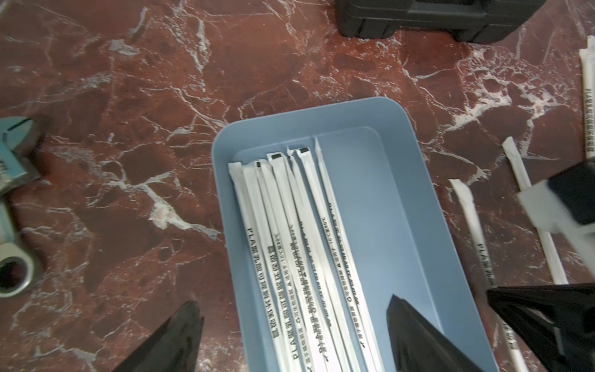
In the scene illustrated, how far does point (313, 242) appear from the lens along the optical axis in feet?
0.68

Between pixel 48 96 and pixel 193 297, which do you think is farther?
pixel 48 96

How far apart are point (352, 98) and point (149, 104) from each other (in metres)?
0.22

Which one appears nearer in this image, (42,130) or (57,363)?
(57,363)

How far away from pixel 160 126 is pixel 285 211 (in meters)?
0.15

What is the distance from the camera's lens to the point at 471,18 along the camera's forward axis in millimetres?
256

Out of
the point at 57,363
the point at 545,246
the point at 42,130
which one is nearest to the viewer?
the point at 57,363

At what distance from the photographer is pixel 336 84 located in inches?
10.22

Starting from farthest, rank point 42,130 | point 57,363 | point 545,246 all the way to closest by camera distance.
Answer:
point 545,246 → point 42,130 → point 57,363

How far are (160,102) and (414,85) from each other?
294mm

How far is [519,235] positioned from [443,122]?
142mm

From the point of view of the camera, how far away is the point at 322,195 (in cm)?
21.8

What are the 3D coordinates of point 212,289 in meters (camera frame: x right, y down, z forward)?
(-0.077, 0.087, 0.197)

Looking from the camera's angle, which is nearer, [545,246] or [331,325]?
[331,325]

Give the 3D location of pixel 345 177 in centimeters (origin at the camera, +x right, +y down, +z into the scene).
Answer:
(5.0, -0.8, 23.1)

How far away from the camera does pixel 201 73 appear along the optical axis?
0.794ft

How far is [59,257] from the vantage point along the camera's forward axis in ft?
0.62

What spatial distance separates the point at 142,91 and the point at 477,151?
0.38 metres

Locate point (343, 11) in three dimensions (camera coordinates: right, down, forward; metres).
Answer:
(0.052, -0.185, 0.249)

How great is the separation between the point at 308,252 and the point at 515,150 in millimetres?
273

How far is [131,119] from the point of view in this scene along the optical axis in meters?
0.22

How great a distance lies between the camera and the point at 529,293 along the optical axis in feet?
0.62

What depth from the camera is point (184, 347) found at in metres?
0.08
